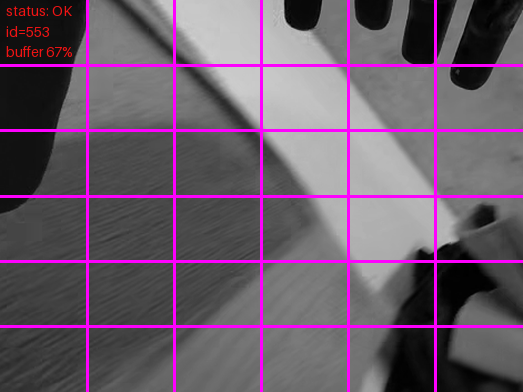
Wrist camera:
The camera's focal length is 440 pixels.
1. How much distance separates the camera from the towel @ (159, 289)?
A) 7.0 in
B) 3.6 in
A
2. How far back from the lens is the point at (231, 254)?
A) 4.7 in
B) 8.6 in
B
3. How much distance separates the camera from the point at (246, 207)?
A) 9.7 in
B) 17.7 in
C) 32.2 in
A
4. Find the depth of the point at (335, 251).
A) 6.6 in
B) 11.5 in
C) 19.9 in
B
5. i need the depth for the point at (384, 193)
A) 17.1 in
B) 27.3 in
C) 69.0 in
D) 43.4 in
A
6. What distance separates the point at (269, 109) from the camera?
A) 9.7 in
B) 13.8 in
B
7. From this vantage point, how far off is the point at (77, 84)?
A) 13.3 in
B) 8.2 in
B
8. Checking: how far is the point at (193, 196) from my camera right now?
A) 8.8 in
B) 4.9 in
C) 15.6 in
A
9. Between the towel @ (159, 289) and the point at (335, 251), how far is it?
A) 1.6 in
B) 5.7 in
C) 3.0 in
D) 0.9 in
B
